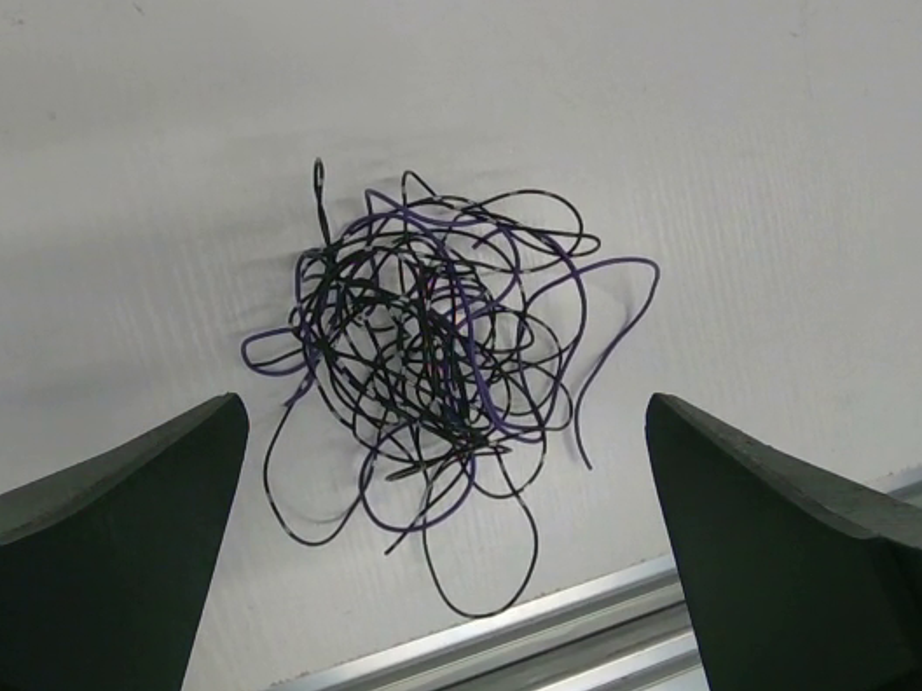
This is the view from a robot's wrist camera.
Sideways direction for the aluminium rail at (587, 636) to reach alignment with the gripper, in image terms: left.
Moving the aluminium rail at (587, 636) over to the wad at (430, 330) requires a horizontal shift in the frame to the left.
Considering only the image's vertical axis, the way the wad at (430, 330) lies from the aluminium rail at (587, 636) is up.
